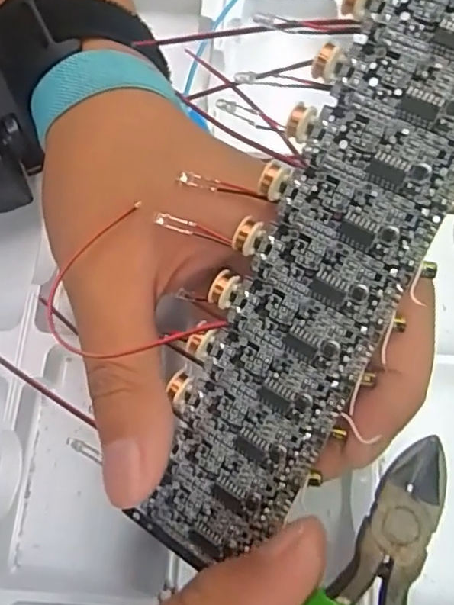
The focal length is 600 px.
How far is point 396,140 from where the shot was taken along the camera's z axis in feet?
0.45

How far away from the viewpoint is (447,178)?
5.25 inches

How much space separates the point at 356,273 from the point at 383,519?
5.5cm

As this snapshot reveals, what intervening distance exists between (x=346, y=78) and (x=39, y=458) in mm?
184

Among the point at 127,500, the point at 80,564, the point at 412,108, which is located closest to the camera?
the point at 412,108

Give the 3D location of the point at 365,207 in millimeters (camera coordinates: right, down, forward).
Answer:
(33, -23, 142)

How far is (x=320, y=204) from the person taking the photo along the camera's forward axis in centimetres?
14.7

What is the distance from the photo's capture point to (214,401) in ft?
0.55

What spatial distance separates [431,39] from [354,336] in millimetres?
71

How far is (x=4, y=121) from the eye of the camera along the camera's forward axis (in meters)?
0.23

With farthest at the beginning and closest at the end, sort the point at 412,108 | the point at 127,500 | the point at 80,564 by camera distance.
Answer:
the point at 80,564 > the point at 127,500 > the point at 412,108

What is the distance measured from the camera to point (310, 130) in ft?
0.47

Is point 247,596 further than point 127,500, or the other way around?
point 127,500

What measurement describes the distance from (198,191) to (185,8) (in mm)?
176

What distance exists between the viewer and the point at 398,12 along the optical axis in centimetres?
13.2

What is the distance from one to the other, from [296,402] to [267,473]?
0.072ft

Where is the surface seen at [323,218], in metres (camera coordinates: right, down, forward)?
(0.024, -0.021, 0.147)

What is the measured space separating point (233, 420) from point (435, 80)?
0.10 metres

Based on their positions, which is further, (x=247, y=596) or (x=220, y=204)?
(x=220, y=204)

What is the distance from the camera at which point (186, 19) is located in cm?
29.8

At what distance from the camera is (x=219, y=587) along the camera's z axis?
138 mm

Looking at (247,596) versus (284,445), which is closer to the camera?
(247,596)

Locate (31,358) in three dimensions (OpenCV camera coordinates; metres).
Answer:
(-0.077, 0.022, 0.240)
